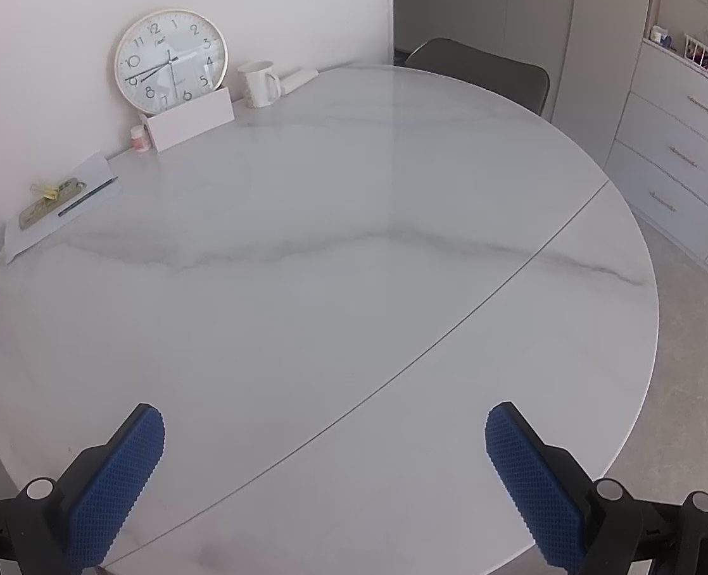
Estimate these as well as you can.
| depth of the spot at pixel 404,326 | 43.3 cm |
| farther item, the spot at pixel 615,365 vs the spot at pixel 242,471 | the spot at pixel 615,365 |
| the spot at pixel 242,471 distance from the spot at pixel 615,365 | 43.4 cm |
| the spot at pixel 548,567 z distance from camera | 79.3 cm |
| depth at the spot at pixel 417,390 | 38.3 cm |
| depth to the spot at pixel 221,97 | 73.9 cm |
| measured depth of the spot at pixel 514,218 | 55.6 cm |
| distance from the spot at pixel 221,97 to the spot at pixel 417,390 | 71.5 cm |
